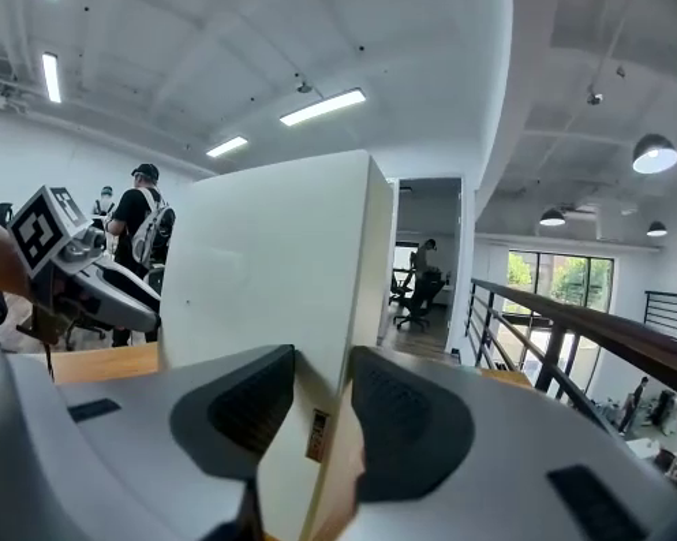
The spot at (228, 73) lies at roughly 2.05 m from the camera.
Along the camera's viewing axis, the spot at (395, 60) is 1.77 m out.
The distance between the lens and the spot at (165, 161) is 3.40 m.
